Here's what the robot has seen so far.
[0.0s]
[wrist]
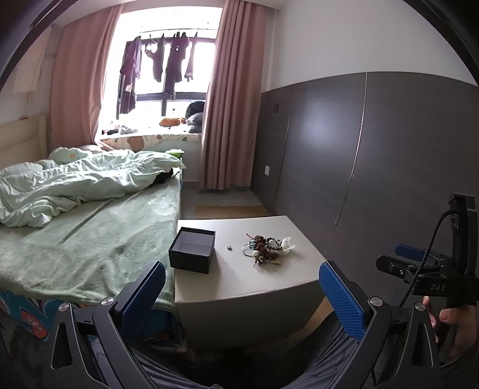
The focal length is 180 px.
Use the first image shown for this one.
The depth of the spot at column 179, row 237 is 490 mm.
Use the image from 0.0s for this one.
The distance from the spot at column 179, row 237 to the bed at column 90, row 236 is 339 mm.
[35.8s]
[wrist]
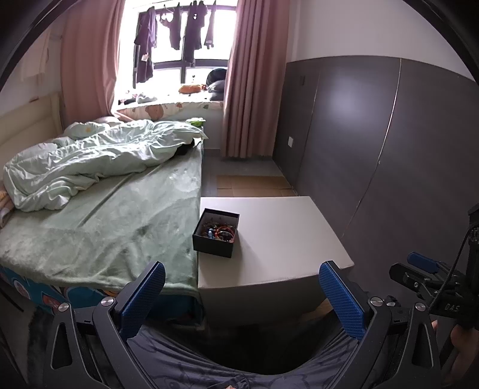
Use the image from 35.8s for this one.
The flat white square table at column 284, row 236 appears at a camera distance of 536 mm.
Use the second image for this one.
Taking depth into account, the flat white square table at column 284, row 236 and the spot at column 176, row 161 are 668 mm apart.
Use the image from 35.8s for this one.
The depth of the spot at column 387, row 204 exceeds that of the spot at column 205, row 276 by 221 mm.
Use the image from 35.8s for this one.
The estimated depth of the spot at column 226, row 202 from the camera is 641 mm.
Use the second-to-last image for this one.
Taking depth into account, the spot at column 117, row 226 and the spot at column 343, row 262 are 1023 mm apart.
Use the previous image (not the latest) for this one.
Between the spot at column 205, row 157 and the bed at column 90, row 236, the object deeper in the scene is the spot at column 205, row 157.
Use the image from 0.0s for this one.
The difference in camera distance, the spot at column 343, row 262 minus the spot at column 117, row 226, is 274 mm.
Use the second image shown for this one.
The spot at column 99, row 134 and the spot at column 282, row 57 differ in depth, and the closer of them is the spot at column 99, row 134.
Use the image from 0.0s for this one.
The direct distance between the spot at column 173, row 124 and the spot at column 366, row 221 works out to 2418 mm.
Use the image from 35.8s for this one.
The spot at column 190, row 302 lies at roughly 388 mm from the camera.
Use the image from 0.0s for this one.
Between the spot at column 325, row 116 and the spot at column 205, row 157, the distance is 1260 mm.
